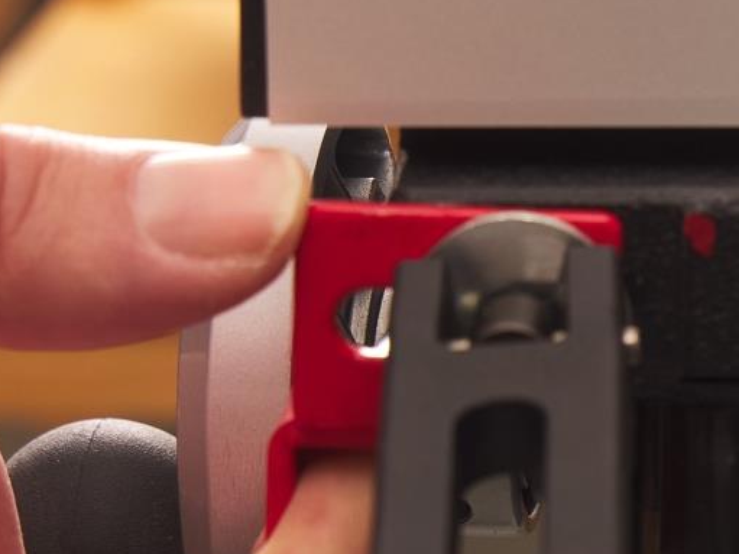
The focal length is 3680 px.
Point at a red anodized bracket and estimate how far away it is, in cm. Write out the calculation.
Pixel: (327, 347)
Edges: (266, 531), (446, 206)
Apparent span = √((446 − 266)² + (531 − 206)²) = 372 px
Physical span ≈ 3.9 cm
Distance from the camera = focal length × physical span ÷ apparent span = 3680 × 3.9 ÷ 372 = 38.6 cm
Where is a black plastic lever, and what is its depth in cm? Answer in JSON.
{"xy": [545, 453], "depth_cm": 34.9}
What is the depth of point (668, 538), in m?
0.426
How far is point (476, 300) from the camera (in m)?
0.366
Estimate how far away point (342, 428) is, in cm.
38.5
